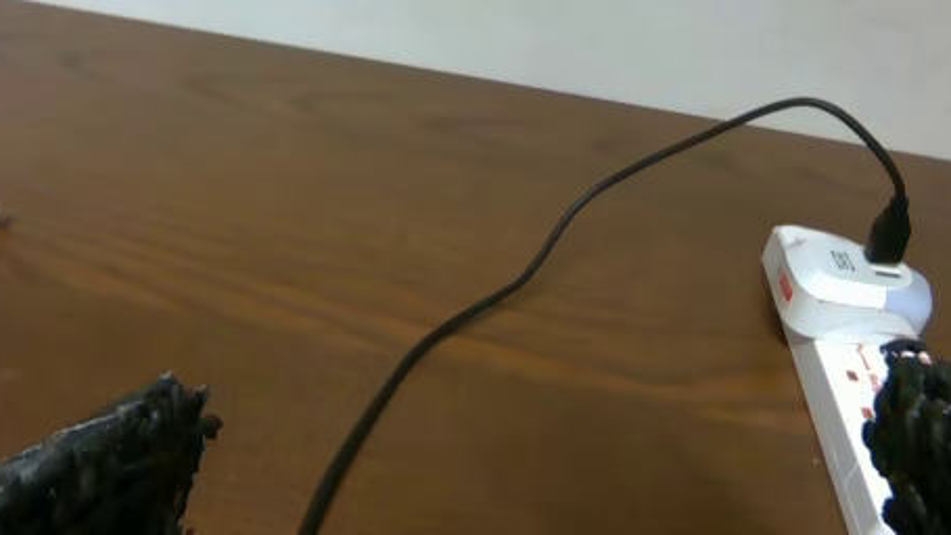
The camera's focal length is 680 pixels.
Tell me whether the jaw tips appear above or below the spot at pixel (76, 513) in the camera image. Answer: Above.
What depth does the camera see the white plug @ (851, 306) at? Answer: 315 mm.
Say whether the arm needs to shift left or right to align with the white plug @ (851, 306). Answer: Right.
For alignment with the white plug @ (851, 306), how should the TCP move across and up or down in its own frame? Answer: Right by 154 mm; down by 110 mm.
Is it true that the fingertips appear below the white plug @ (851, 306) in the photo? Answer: Yes.
